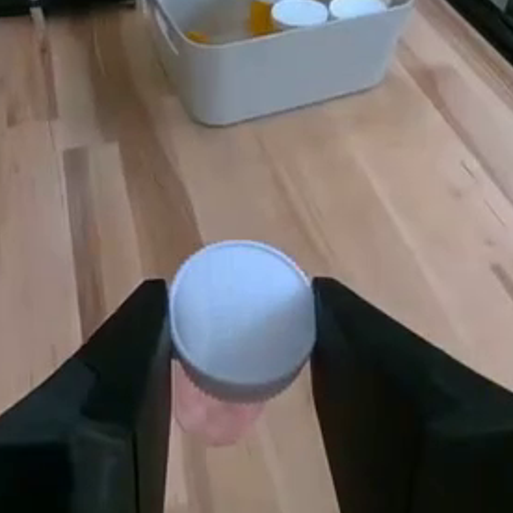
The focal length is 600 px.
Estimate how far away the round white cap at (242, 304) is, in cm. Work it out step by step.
Actual size: about 2.6 cm
Endpoints: (242, 242), (242, 400)
Apparent size = 400 - 242 = 158 px
Depth = focal length * actual size / apparent size = 600 * 2.6 / 158 = 9.9 cm
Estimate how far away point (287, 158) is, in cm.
46.2
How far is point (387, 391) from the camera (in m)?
0.068
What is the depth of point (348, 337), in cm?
8.1
